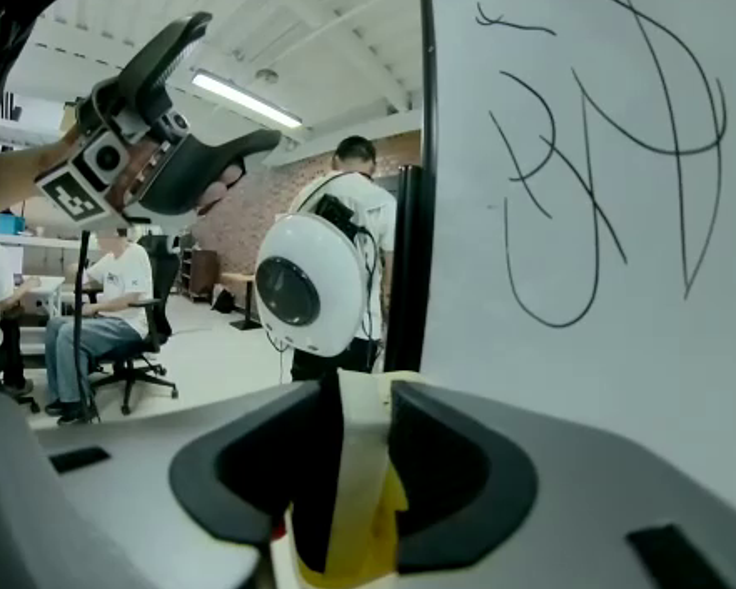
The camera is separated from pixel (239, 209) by 419.0 cm.
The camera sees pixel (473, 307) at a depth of 13.9 cm.
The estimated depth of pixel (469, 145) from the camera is 13.1 cm.
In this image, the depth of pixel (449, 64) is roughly 13.6 cm.
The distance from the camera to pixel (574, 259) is 8.1 cm.
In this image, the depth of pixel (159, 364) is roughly 186.1 cm.
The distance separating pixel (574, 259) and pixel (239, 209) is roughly 505.0 cm.
